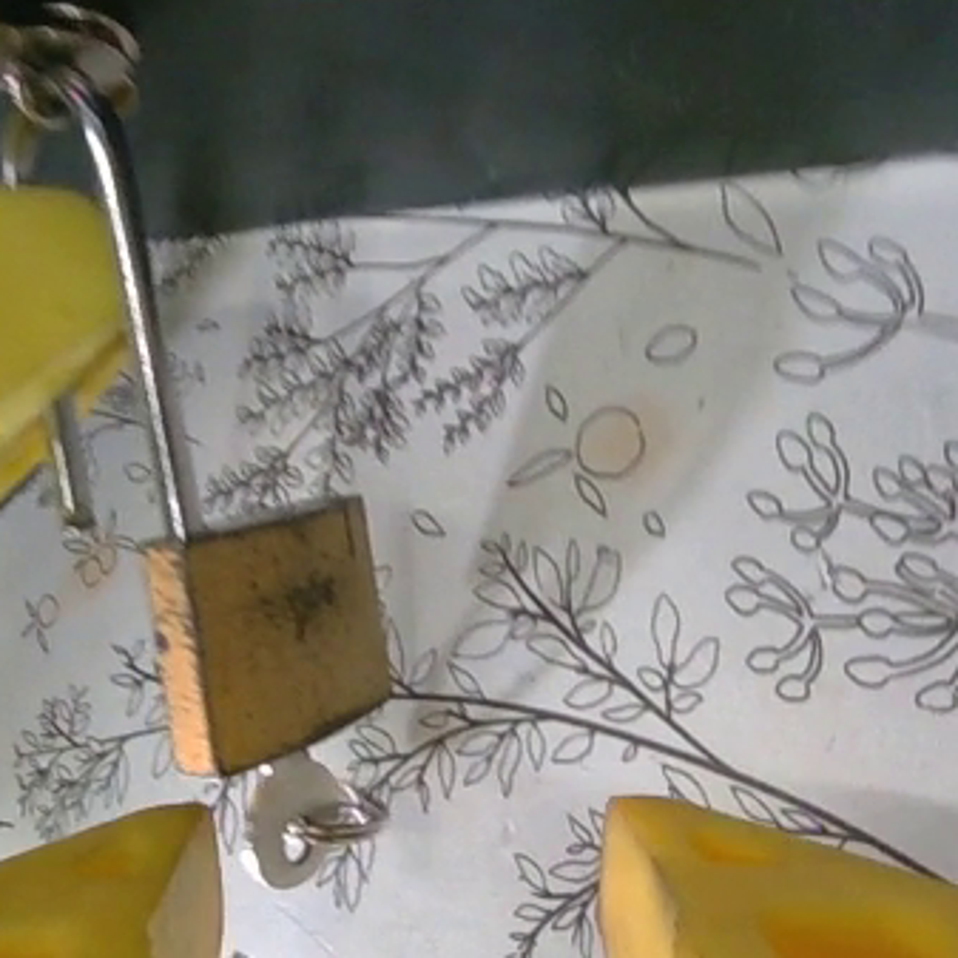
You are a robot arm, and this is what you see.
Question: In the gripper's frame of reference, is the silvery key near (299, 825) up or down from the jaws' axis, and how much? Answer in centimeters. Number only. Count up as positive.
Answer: -3.2

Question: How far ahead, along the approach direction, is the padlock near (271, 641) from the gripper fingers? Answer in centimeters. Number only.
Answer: 3.1

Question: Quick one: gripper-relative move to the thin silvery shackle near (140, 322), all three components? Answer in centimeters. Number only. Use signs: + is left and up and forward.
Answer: 3.0, 3.0, 5.0

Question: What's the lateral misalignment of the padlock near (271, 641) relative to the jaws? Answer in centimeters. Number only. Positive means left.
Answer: 1.5

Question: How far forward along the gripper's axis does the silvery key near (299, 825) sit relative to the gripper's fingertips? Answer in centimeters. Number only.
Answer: 3.7

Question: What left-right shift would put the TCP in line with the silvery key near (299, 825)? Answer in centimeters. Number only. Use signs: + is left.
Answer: 1.3

